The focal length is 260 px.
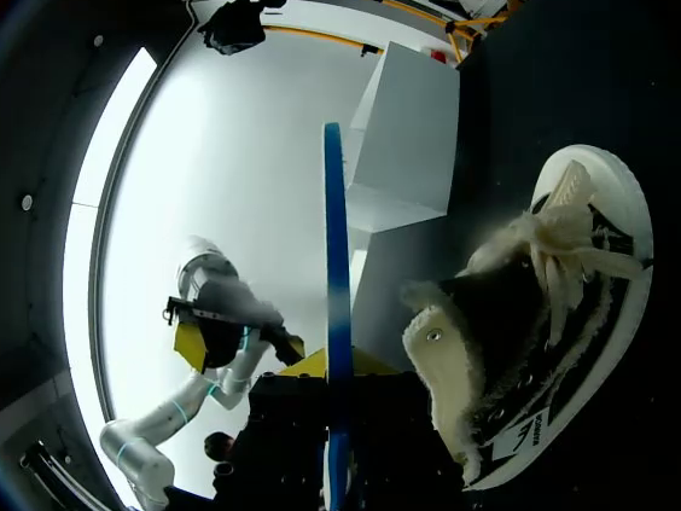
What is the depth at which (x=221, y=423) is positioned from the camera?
57.70 inches

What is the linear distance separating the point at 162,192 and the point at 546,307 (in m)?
1.938

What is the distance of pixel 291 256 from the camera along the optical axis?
1.547 meters

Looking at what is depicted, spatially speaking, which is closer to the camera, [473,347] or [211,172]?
[473,347]

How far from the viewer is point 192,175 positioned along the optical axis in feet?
4.732

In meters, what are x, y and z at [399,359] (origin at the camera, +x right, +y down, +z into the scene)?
(0.091, 0.161, 0.365)

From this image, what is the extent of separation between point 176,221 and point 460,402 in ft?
5.910

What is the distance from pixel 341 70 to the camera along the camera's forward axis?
1464 mm

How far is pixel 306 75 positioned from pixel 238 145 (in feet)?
2.258

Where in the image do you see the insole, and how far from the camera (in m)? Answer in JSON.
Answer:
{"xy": [336, 286], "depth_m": 0.083}

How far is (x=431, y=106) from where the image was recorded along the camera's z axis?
0.328 m

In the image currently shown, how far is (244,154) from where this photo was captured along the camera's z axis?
4.829ft

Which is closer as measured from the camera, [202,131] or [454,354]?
[454,354]

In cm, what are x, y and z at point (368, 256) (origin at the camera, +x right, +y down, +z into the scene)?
(7.8, 0.3, 69.9)

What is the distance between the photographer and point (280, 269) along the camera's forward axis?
154.3cm

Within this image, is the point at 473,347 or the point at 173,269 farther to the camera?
the point at 173,269

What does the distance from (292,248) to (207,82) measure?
1465 millimetres

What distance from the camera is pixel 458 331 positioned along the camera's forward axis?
0.074 m
